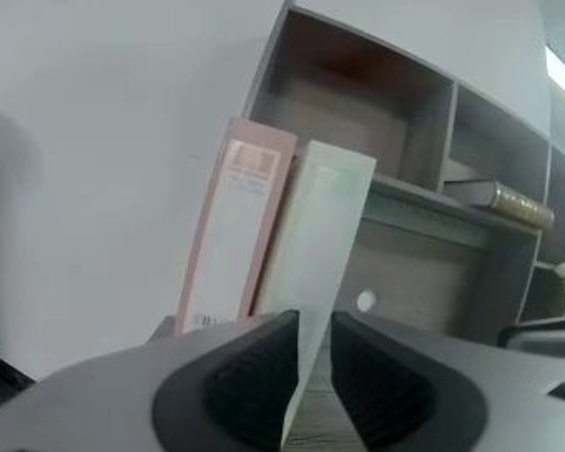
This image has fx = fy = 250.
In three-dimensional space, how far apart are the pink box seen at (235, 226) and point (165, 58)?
0.428 metres.

